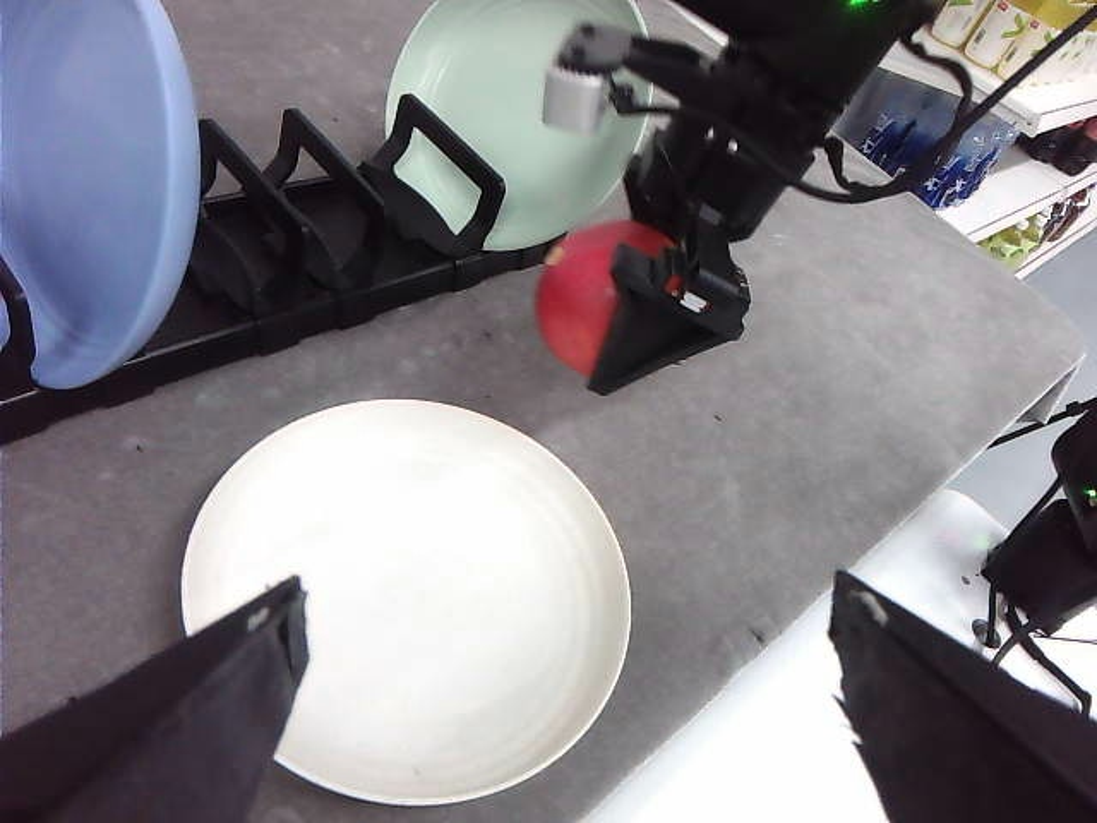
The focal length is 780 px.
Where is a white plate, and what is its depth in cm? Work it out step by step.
Position in the image: (458, 561)
Edges: (293, 424), (534, 772)
Size in pixels = √((534 - 293)² + (772 - 424)²) = 423 px
Real size ≈ 20.1 cm
Distance = focal length · real size / size in pixels = 780 · 20.1 / 423 = 37.1 cm
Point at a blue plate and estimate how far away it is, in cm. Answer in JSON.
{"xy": [100, 119], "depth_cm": 34.6}
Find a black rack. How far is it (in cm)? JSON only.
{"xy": [295, 261], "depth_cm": 42.7}
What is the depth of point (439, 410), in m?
0.432
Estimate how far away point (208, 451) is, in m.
0.395
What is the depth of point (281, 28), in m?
0.683
